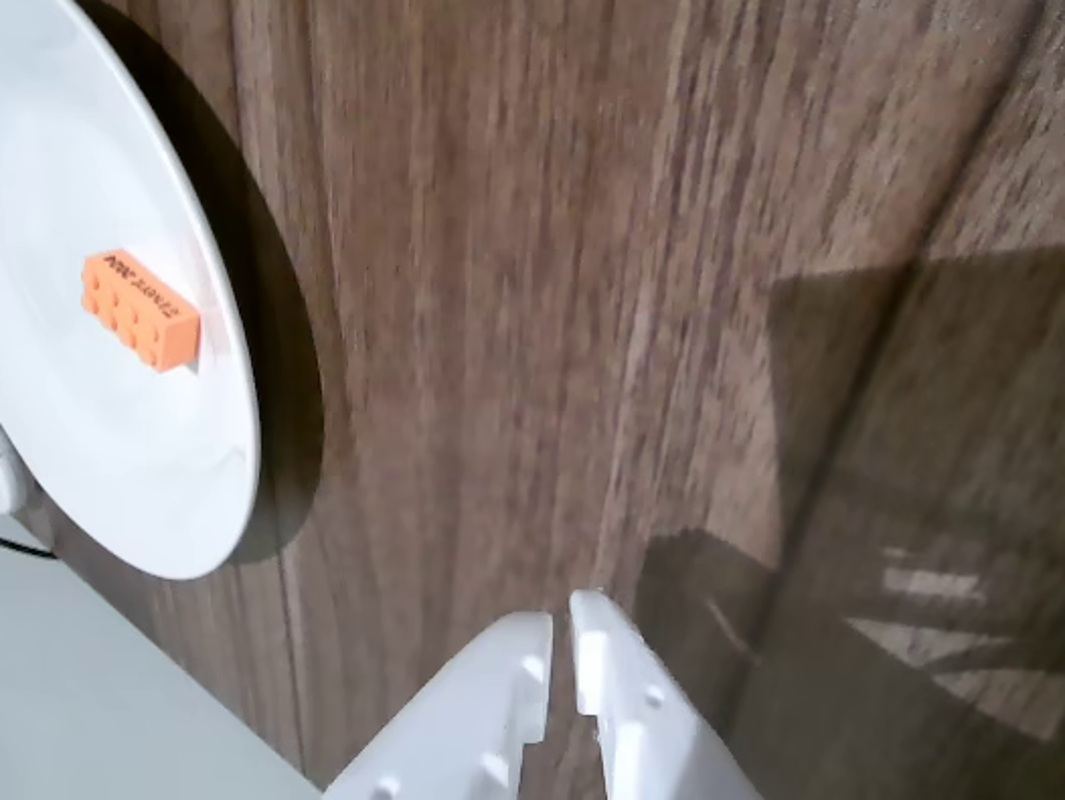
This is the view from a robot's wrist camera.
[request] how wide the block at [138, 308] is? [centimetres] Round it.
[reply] roughly 2 centimetres
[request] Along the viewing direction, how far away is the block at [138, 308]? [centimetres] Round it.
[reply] roughly 19 centimetres
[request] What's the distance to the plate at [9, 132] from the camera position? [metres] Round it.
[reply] roughly 0.23 metres
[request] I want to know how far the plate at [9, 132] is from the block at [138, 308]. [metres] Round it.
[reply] roughly 0.09 metres
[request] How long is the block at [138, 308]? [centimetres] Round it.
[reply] roughly 4 centimetres
